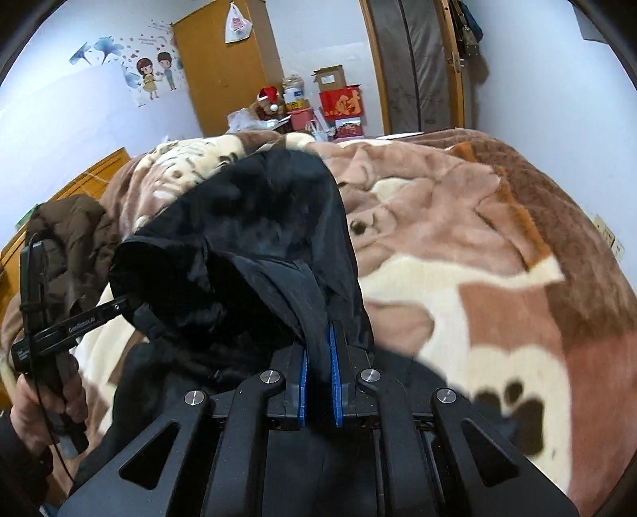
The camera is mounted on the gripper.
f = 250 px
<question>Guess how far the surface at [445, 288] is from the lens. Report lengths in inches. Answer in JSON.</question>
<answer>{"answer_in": 12.5}</answer>
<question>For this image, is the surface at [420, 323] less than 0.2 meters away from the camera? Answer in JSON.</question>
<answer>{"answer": false}</answer>
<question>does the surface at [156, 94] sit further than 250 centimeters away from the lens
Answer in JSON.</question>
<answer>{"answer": false}</answer>
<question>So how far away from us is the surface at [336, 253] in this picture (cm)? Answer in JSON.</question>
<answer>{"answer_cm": 14.3}</answer>
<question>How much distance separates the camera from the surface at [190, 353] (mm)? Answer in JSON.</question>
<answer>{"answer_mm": 163}</answer>
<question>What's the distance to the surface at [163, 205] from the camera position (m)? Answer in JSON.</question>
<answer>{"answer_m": 0.540}</answer>
